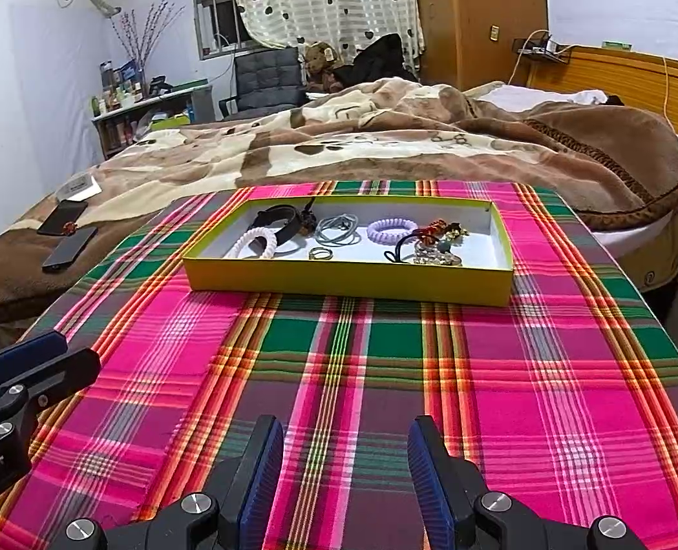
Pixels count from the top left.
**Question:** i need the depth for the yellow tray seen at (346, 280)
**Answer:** Around 12.3 inches.

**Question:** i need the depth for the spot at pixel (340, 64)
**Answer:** Around 95.7 inches.

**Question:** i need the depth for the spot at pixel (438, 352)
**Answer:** Around 10.1 inches.

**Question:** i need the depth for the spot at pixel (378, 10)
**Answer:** Around 92.3 inches.

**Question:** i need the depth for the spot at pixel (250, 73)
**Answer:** Around 96.2 inches.

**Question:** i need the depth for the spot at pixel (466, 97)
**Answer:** Around 56.2 inches.

